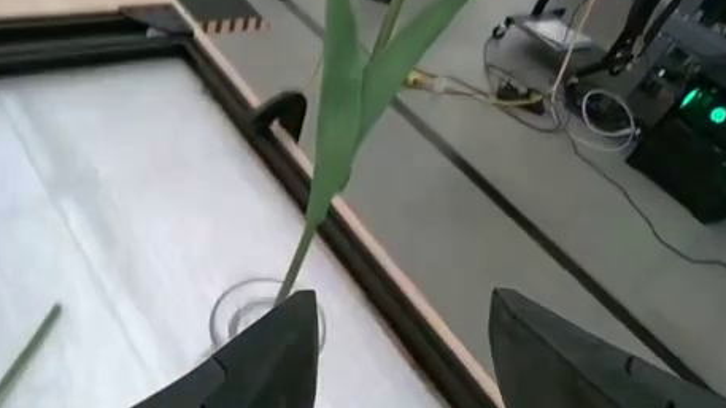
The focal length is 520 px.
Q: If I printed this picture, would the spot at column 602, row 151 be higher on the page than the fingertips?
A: Yes.
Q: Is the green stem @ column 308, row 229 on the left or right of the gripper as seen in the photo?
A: Left.
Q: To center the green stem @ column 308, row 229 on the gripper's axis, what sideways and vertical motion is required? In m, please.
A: Left: 0.031 m and down: 0.021 m.
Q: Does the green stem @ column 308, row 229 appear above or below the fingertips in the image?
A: Above.
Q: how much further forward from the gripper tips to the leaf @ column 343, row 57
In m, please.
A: 0.107 m.
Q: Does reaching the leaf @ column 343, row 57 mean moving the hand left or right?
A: Left.
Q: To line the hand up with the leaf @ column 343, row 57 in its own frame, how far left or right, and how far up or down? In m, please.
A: Left: 0.016 m and up: 0.047 m.
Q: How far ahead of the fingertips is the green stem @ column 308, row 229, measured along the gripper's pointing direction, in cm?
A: 10.5 cm.
